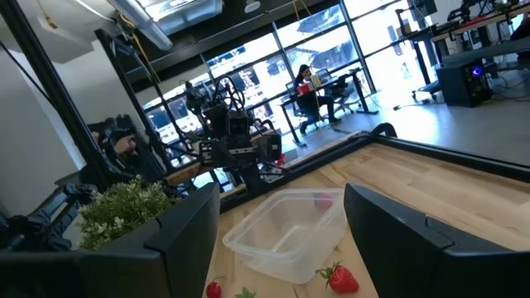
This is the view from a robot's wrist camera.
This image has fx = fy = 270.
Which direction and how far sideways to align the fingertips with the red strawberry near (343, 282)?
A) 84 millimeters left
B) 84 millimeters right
B) 84 millimeters right
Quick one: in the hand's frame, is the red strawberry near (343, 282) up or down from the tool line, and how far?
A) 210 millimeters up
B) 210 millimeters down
B) 210 millimeters down
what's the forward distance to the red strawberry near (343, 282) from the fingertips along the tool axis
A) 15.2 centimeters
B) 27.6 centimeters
A) 15.2 centimeters
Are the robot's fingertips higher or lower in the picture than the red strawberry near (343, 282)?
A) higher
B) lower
A) higher
